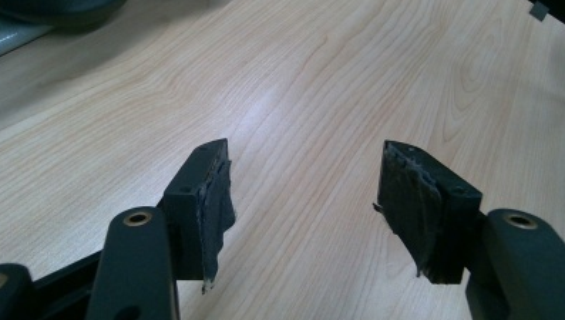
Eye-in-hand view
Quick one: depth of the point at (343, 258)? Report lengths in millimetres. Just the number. 177
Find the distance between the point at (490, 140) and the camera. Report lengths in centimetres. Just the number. 27
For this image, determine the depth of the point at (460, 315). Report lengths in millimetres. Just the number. 182
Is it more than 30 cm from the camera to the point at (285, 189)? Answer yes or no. No.
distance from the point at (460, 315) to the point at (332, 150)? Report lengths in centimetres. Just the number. 12
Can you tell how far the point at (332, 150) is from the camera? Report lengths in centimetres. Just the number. 21
